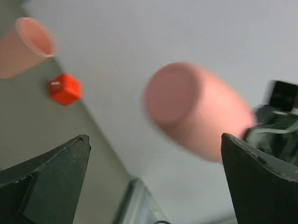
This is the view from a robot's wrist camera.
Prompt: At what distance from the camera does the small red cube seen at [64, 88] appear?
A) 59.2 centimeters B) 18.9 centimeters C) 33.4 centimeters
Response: A)

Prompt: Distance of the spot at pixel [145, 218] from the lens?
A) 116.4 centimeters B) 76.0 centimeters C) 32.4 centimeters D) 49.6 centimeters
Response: B)

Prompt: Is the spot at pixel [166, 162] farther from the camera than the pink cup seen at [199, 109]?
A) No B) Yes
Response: B)

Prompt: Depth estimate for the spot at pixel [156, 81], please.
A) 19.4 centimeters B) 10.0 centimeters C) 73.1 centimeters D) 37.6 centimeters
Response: A)

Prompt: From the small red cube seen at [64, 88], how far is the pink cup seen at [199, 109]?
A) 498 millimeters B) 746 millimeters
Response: A)

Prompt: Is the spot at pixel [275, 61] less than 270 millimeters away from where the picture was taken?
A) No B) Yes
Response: A)

